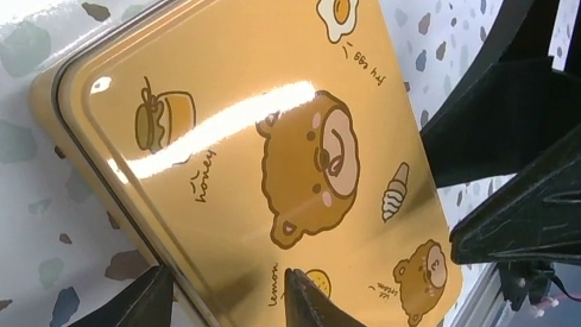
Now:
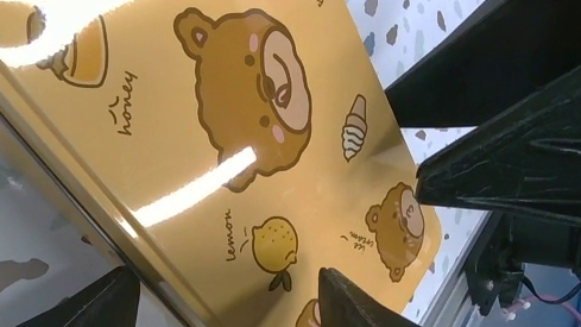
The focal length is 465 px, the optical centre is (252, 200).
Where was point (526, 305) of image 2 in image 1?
[555, 302]
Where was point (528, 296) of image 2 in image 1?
[556, 294]
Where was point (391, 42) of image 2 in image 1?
[440, 57]
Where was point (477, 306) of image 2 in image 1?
[508, 301]
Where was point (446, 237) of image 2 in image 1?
hidden
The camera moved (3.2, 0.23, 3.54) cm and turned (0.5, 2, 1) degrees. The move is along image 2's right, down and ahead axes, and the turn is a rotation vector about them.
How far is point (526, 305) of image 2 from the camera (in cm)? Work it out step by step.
Same point in image 1: (555, 302)
Lens distortion: small
Without the rotation = (555, 302) rotated by (-0.5, -2, -1) degrees = (535, 299)
Disparity in x = 535 − 526 = 9 px, too small to triangulate
Depth by eye ≈ 53.5 cm
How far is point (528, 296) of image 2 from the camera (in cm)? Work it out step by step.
Same point in image 1: (556, 294)
Lens distortion: small
Without the rotation = (556, 294) rotated by (-0.5, -2, -1) degrees = (535, 291)
Disparity in x = 535 − 528 = 7 px, too small to triangulate
Depth by eye ≈ 54.4 cm
